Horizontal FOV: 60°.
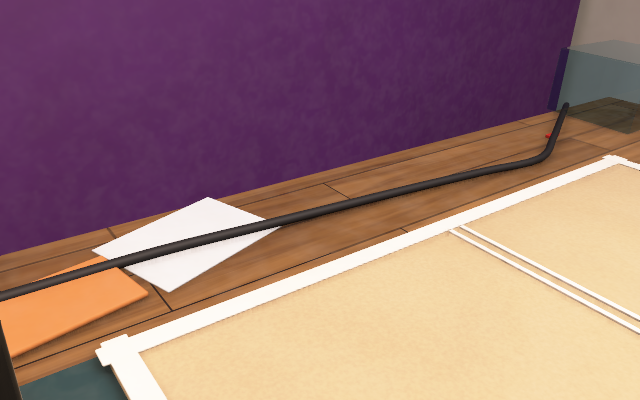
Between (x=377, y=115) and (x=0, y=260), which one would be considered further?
(x=377, y=115)

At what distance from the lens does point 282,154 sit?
1.897 m

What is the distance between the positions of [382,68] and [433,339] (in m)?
1.566

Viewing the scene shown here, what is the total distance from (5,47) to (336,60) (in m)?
1.000

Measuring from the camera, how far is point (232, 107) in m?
1.713

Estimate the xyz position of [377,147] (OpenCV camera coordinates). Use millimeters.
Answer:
(226, -207, 2165)

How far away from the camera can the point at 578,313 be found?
64.8cm

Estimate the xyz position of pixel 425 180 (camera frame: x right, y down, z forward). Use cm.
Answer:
(19.5, -3.6, 101.8)

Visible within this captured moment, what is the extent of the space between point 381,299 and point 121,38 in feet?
3.670

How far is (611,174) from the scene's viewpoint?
40.90 inches

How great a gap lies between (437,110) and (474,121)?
0.895 ft

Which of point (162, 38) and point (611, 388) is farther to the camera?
point (162, 38)

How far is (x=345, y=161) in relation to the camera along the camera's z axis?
208.9 centimetres

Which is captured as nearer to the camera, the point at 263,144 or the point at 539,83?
the point at 263,144

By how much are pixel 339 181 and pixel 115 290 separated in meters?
0.461

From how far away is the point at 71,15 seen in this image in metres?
1.350

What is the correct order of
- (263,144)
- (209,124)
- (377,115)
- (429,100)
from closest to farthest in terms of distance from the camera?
(209,124)
(263,144)
(377,115)
(429,100)

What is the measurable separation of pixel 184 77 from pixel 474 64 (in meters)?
1.302

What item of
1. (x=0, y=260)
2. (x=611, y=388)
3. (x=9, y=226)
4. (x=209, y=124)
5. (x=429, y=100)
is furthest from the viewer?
(x=429, y=100)

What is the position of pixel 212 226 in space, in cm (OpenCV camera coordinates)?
(-16.2, 4.0, 83.1)

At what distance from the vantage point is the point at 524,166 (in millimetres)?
1081

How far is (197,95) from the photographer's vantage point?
64.08 inches

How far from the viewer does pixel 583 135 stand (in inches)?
50.40
